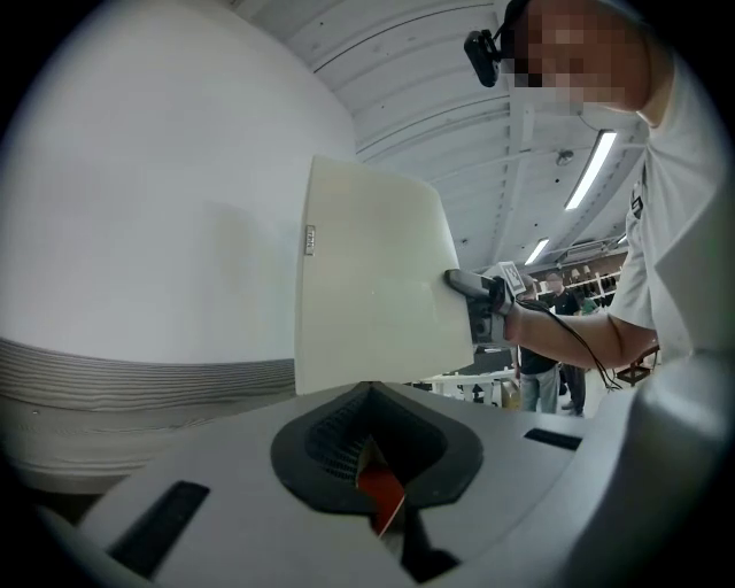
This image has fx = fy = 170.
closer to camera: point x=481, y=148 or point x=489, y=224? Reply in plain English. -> Point x=481, y=148 is closer to the camera.
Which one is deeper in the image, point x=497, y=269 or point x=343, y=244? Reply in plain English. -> Farther: point x=497, y=269
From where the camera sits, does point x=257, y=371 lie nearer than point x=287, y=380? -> yes
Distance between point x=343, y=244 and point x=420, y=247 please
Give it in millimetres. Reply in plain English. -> They're about 118 millimetres apart.
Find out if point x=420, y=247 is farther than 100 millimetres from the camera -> yes
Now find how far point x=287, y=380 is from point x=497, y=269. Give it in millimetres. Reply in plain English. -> 413 millimetres or so.
